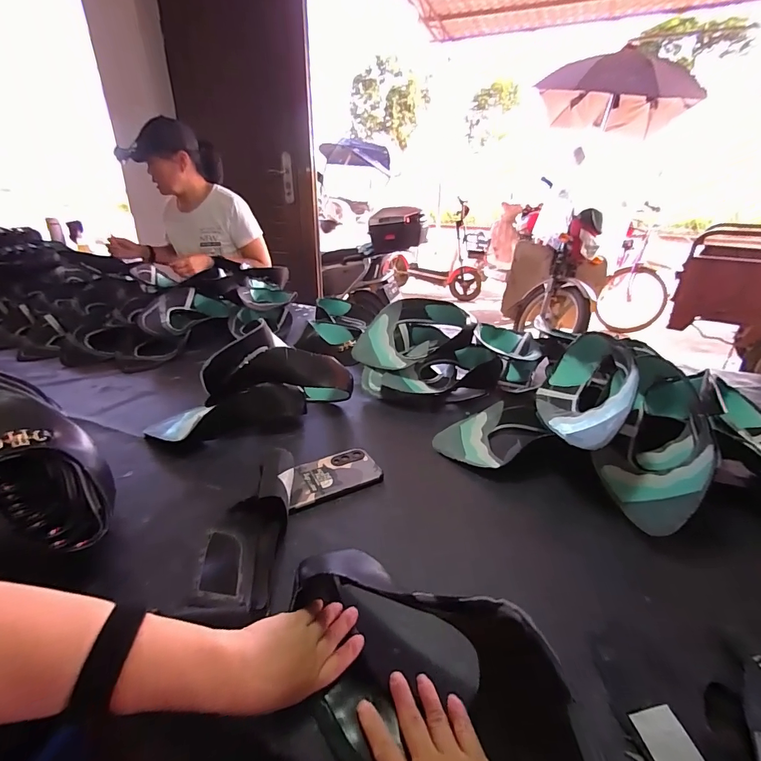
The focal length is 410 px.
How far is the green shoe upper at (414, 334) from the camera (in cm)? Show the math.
Edges: (352, 355), (474, 318)
Real size across the view ≈ 27.2 cm
Size in the image = √((474 - 352)² + (355 - 318)²) = 127 px
Distance from the camera = focal length × real size / size in the image = 410 × 27.2 / 127 = 87.8 cm
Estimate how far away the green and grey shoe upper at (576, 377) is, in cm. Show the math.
Edges: (624, 344), (558, 437)
Real size across the view ≈ 17.7 cm
Size in the image = √((624 - 558)² + (437 - 344)²) = 114 px
Distance from the camera = focal length × real size / size in the image = 410 × 17.7 / 114 = 63.7 cm
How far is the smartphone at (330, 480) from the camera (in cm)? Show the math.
Edges: (289, 500), (381, 469)
Real size across the view ≈ 13.9 cm
Size in the image = √((381 - 289)² + (500 - 469)²) = 97 px
Distance from the camera = focal length × real size / size in the image = 410 × 13.9 / 97 = 58.8 cm
